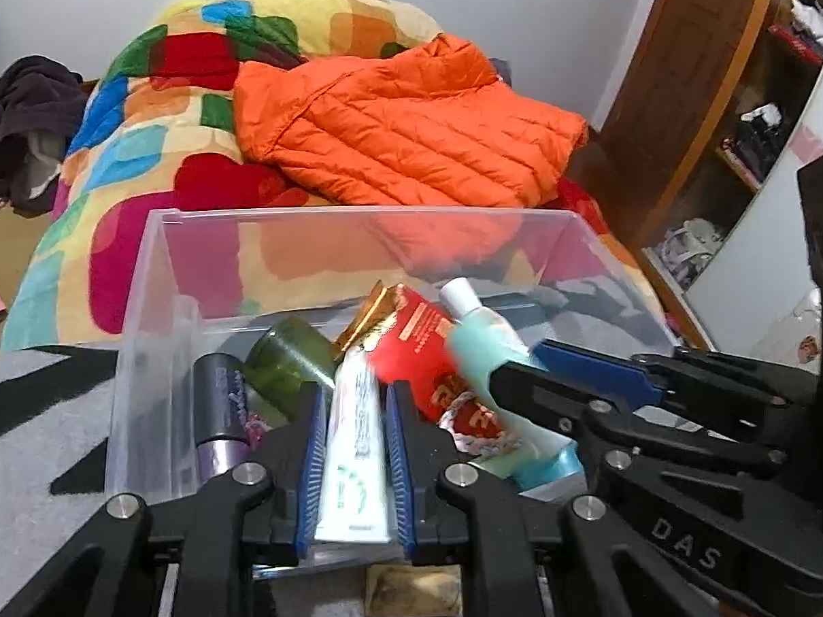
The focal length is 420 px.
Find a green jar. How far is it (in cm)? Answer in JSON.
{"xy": [293, 354], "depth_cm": 17.5}
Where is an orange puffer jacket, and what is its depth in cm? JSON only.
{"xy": [418, 127], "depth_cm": 48.3}
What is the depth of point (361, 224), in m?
0.21
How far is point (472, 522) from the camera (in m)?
0.07
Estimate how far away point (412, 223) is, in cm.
22.0
